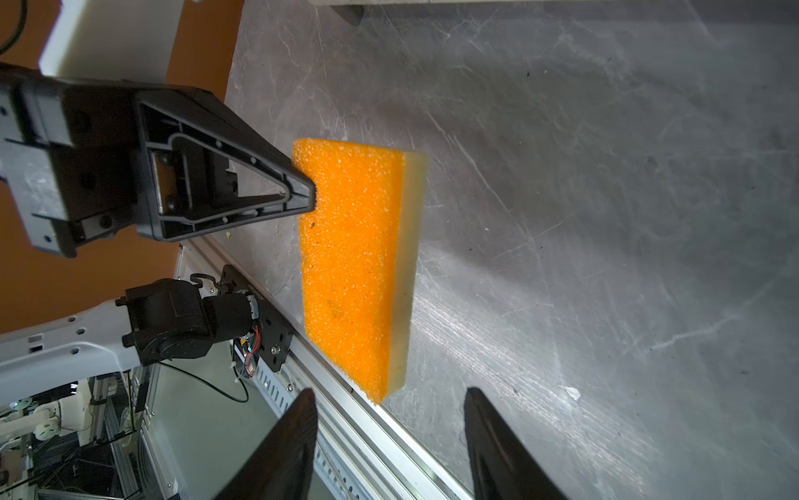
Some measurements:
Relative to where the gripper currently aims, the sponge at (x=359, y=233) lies 0.013 m to the left and 0.032 m up.
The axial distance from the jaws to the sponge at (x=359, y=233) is 0.057 m.
